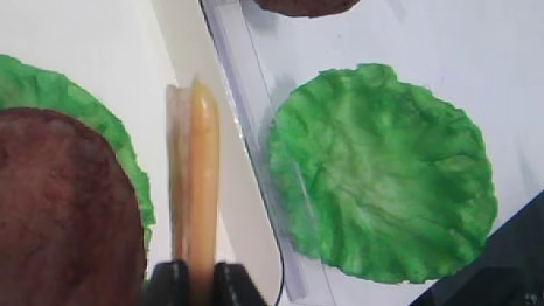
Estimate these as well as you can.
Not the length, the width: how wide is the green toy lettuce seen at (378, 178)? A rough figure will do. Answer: About 99 mm.
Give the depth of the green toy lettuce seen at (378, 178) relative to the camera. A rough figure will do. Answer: About 288 mm.
